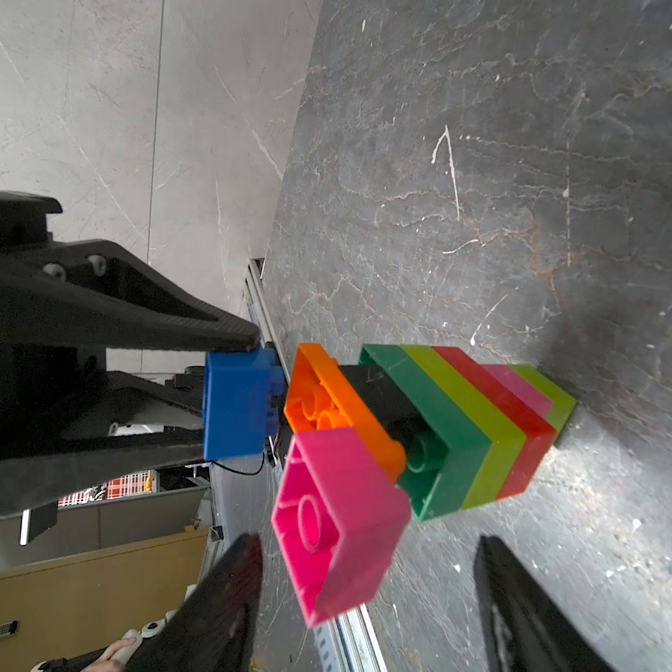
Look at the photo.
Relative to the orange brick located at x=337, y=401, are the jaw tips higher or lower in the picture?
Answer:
Lower.
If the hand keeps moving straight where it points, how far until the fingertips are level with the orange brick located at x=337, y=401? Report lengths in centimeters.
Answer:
Roughly 3.8 centimeters.
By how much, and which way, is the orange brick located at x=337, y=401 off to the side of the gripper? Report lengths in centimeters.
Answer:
Left 1.3 centimeters.
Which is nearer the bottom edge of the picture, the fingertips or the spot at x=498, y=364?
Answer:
The fingertips.
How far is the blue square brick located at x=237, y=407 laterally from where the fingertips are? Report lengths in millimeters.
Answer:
Left 47 millimeters.
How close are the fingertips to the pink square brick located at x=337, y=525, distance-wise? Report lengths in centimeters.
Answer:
Roughly 2.0 centimeters.
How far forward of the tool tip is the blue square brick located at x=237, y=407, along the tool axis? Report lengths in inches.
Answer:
Roughly 1.6 inches.
